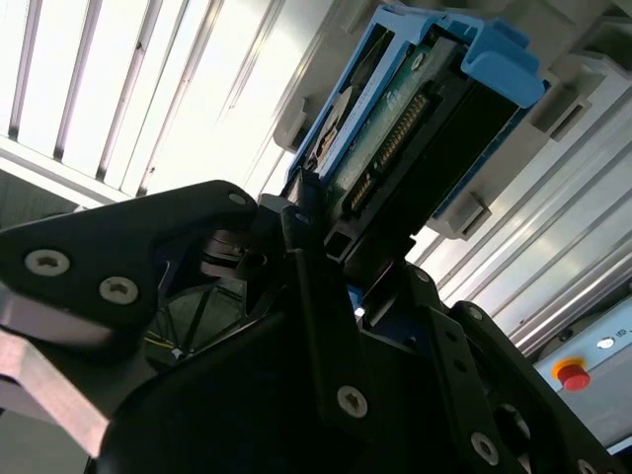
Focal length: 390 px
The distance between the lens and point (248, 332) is 3.1 inches.
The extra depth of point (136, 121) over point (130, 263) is 10.7 inches.
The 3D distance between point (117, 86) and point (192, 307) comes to 49.1 inches.
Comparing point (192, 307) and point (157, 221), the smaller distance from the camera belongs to point (157, 221).
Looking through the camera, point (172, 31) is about 12.0 inches away.
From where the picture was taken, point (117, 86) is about 12.9 inches away.
